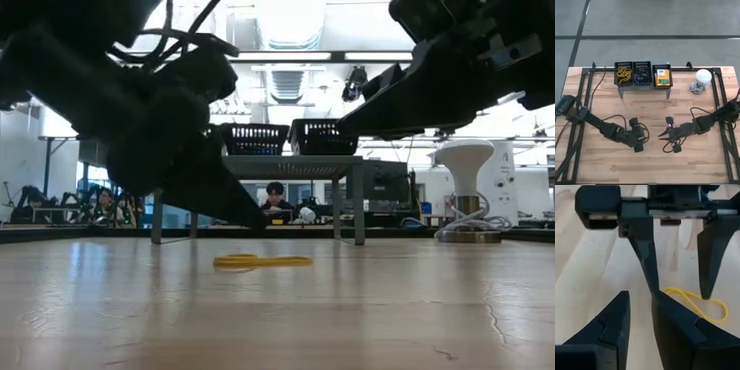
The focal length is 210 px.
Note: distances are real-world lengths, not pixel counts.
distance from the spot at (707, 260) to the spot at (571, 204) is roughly 24 cm
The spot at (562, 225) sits 29 cm from the camera.
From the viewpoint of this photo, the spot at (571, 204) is 33 cm away.
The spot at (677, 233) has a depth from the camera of 33 cm.
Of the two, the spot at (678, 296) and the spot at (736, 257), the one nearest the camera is the spot at (678, 296).
